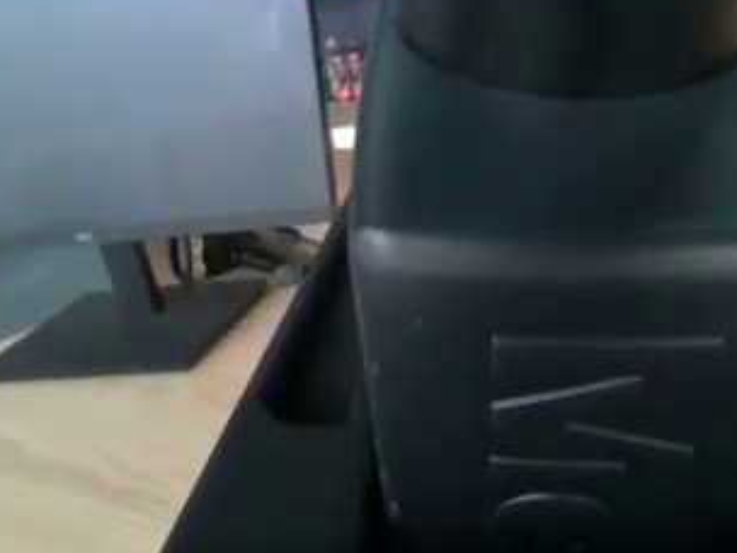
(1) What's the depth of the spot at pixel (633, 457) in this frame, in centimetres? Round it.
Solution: 7
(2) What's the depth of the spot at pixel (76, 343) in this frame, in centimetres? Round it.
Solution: 80
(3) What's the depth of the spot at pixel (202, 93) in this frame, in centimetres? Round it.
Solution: 71
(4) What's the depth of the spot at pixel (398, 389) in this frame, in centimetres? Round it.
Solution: 6
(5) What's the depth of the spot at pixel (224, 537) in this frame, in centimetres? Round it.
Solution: 7
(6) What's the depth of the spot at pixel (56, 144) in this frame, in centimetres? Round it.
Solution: 76
